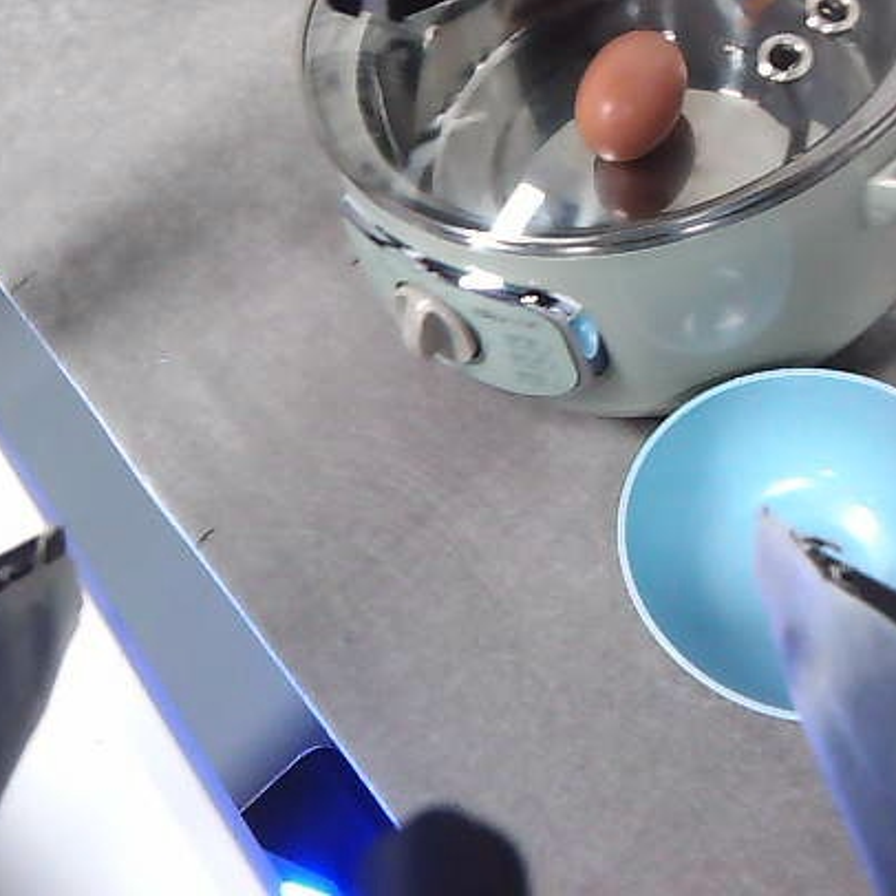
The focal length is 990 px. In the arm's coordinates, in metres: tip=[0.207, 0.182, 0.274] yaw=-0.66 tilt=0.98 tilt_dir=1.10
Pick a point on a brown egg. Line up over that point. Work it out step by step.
Brown egg: pixel (634, 91)
Spot straight below the gripper: (613, 849)
Gap right in the picture ≈ 0.041 m
Gap up in the picture ≈ 0.259 m
Picture right, in the arm's axes = (cos(yaw), sin(yaw)) = (cos(-0.66), sin(-0.66)) = (0.790, -0.613)
Picture up, in the arm's axes = (-sin(yaw), cos(yaw)) = (0.613, 0.790)
Move = gap right * picture right + gap up * picture up = 0.041 * (0.790, -0.613) + 0.259 * (0.613, 0.790) = (0.191, 0.179) m
Target = tip + move = (0.207, 0.182) + (0.191, 0.179) = (0.398, 0.361) m
Distance to move = sqrt(0.191^2 + 0.179^2) = 0.262 m
Lined up already (within 0.02 m)? 0.262 >= 0.02, so no
